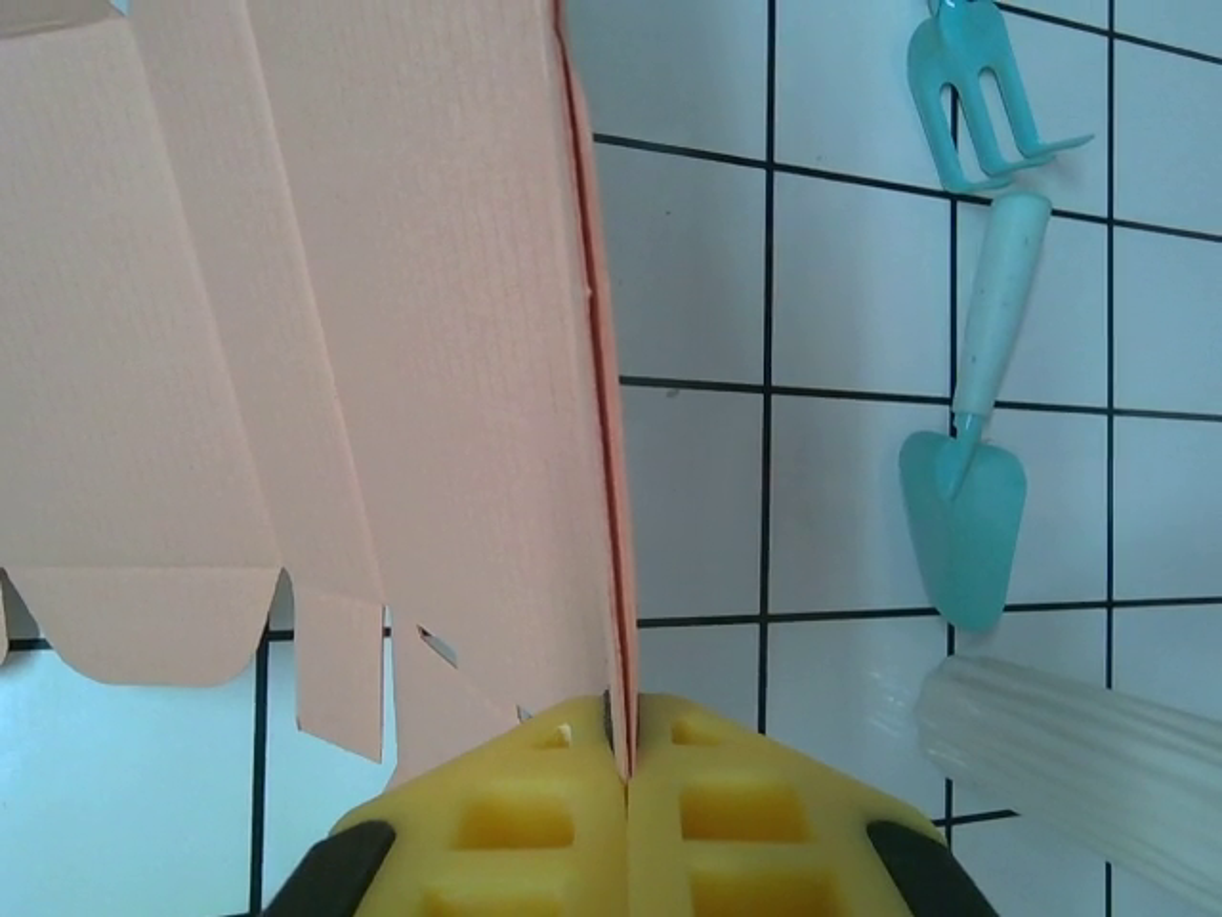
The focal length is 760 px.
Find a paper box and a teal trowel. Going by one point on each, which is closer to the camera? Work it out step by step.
Paper box: pixel (201, 314), depth ≈ 20.0 cm
Teal trowel: pixel (965, 486), depth ≈ 35.2 cm
Depths: 20.0 < 35.2
Closer: paper box
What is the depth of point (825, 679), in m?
0.34
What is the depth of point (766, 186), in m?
0.33
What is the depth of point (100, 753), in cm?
25.3
